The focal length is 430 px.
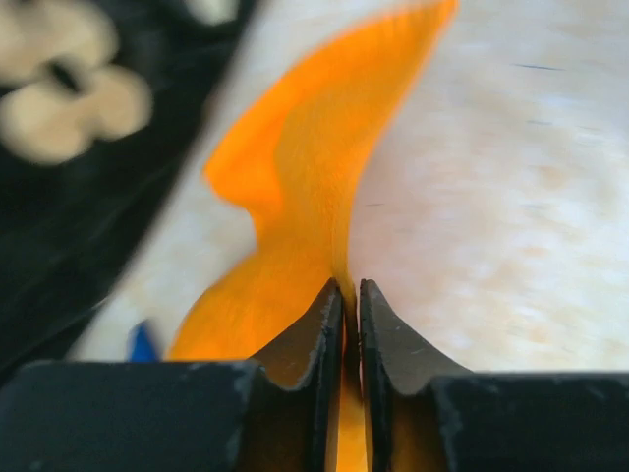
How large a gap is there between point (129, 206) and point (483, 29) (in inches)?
11.85

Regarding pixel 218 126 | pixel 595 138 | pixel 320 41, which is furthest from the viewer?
pixel 218 126

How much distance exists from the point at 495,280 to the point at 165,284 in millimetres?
292

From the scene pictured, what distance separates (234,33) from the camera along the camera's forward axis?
1.127ft

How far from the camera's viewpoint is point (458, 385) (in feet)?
0.124

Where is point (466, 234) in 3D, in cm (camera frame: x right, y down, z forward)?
(11.2, -0.1, 30.5)

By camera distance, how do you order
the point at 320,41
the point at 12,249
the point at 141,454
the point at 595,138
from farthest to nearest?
the point at 320,41 → the point at 12,249 → the point at 595,138 → the point at 141,454

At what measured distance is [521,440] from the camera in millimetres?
29

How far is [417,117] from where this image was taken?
31.6 cm

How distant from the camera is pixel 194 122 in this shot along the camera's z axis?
0.352m

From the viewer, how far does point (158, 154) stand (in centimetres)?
33.9

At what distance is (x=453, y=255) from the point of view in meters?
0.308

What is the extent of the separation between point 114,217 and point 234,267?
0.335ft

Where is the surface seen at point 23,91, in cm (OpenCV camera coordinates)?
(-16.7, -8.3, 25.7)

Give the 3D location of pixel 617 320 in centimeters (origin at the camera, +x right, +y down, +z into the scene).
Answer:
(20.5, 5.7, 26.8)

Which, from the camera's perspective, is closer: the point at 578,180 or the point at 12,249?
the point at 578,180

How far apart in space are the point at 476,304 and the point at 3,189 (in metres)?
0.320

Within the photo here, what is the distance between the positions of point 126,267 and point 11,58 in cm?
19.6

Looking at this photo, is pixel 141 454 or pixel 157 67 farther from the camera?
pixel 157 67

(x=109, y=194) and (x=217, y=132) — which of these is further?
(x=217, y=132)

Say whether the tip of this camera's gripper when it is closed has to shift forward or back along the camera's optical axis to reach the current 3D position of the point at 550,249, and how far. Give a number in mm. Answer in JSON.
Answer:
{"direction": "forward", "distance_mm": 135}

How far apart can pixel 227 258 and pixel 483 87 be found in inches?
9.86

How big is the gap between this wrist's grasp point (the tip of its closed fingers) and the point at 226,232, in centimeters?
25.1

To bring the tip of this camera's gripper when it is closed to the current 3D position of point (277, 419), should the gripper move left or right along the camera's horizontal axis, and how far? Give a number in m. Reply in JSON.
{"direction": "left", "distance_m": 0.017}

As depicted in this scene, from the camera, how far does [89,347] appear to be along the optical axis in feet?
1.463

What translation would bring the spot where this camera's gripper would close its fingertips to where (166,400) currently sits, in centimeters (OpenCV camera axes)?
(-2.4, -0.7, -11.6)

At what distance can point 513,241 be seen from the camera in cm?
29.3
